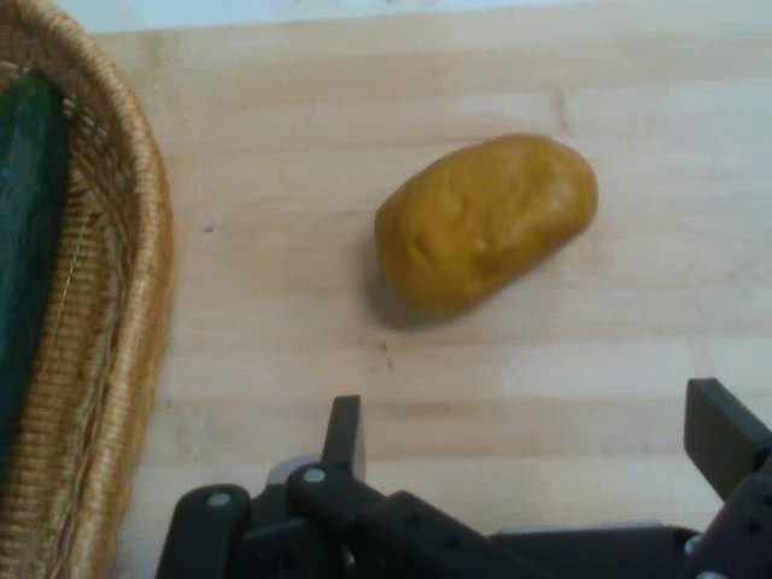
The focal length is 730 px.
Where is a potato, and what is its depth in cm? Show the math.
Pixel: (485, 220)
Edge pixels: (385, 282), (575, 151)
Apparent size = sqrt((575 - 385)**2 + (282 - 151)**2) = 231 px
Physical size ~ 8.9 cm
Depth = focal length * physical size / apparent size = 730 * 8.9 / 231 = 28.1 cm
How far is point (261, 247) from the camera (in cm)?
32.6
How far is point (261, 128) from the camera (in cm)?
34.1
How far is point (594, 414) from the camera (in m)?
0.299
